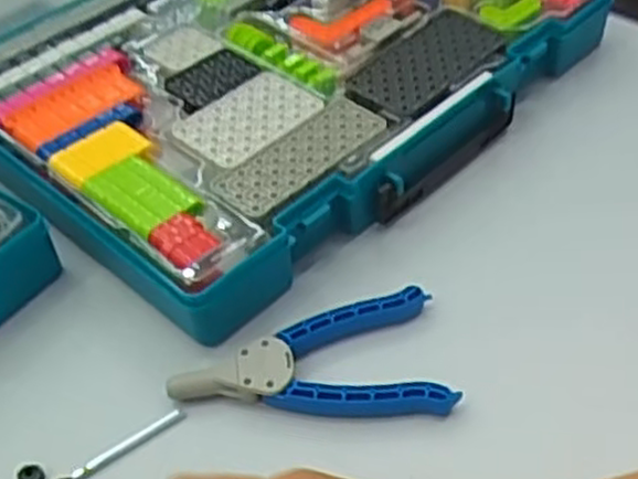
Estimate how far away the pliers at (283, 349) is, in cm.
40.4
